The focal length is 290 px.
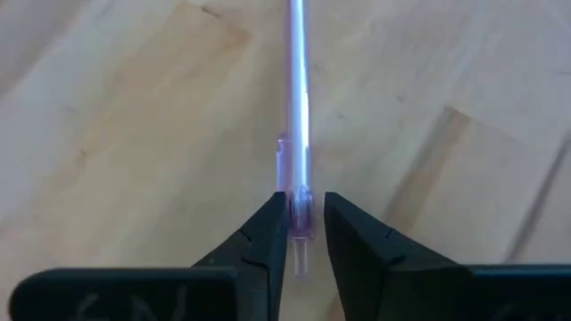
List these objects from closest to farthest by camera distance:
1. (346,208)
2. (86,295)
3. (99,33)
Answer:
(86,295)
(346,208)
(99,33)

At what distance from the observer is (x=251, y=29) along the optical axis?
4.77 inches

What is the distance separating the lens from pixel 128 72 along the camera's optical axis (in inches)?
5.00

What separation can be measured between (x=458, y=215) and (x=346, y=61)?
71 mm

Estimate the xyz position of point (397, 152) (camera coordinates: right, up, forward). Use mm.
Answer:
(41, 2, 106)

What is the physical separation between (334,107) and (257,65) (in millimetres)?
35

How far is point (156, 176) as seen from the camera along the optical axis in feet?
0.366

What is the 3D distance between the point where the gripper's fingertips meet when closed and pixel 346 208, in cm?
2.1

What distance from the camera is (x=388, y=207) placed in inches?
3.98

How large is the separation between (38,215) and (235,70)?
0.099 meters

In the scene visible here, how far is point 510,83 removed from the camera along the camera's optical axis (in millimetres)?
109

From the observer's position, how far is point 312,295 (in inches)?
3.80

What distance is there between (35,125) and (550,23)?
0.710 feet

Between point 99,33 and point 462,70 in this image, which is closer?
point 462,70

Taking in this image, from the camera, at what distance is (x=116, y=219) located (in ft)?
0.364

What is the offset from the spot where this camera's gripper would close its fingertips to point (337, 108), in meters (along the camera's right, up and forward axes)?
(0.010, 0.038, 0.002)

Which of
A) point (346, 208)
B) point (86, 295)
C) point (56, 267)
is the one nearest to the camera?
point (86, 295)

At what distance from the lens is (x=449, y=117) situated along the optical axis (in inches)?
4.27

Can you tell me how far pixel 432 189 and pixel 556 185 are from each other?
0.041 metres

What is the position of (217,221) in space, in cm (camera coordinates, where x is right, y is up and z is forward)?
(-2.4, -2.3, 10.6)

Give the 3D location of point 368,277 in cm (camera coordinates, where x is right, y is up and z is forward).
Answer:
(2.0, -2.8, 6.9)

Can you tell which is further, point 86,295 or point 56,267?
point 56,267

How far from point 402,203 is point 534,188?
4.6 cm

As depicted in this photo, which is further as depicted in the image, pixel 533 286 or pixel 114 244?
pixel 114 244

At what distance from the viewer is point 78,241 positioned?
0.113m

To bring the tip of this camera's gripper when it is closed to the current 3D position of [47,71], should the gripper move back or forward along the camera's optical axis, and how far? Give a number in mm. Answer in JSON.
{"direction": "forward", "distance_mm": 23}

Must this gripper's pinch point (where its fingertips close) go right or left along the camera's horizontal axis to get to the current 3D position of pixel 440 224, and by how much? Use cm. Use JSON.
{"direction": "right", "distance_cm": 4.4}
